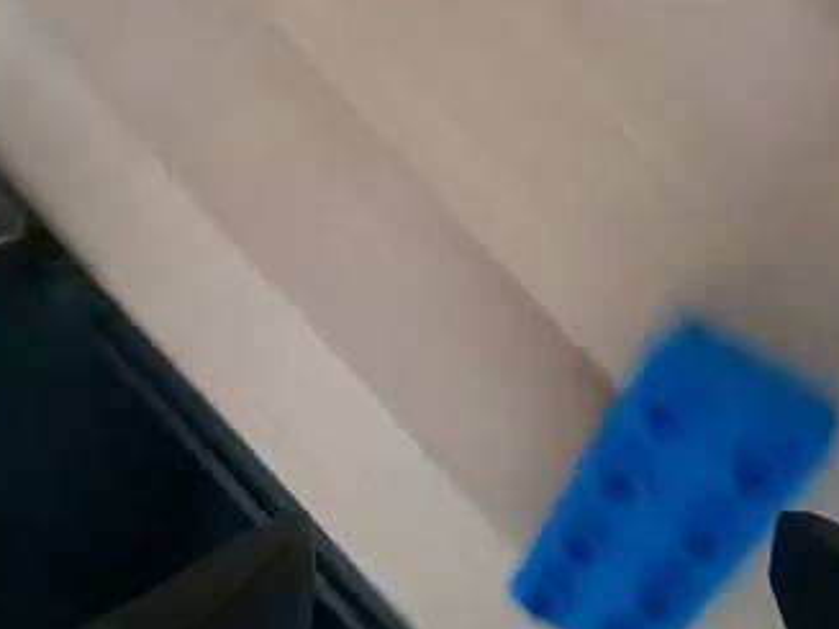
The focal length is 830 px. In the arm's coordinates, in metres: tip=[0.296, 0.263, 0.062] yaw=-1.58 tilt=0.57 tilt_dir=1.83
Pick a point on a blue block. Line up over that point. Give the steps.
Blue block: at (681, 532)
Going straight down, the gripper lands at: (662, 400)
Error right in the picture ≈ 0.008 m
Error up in the picture ≈ -0.023 m
Picture right, in the arm's axes = (cos(yaw), sin(yaw)) = (cos(-1.58), sin(-1.58)) = (-0.009, -1.000)
Picture up, in the arm's axes = (-sin(yaw), cos(yaw)) = (1.000, -0.009)
Move = error right * picture right + error up * picture up = 0.008 * (-0.009, -1.000) + (-0.023) * (1.000, -0.009) = (-0.023, -0.008) m
Goal = tip + move = (0.296, 0.263) + (-0.023, -0.008) = (0.273, 0.255) m
Length of the move = sqrt((-0.023)^2 + (-0.008)^2) = 0.024 m
Already lined up (within 0.02 m)? 0.024 >= 0.02, so no
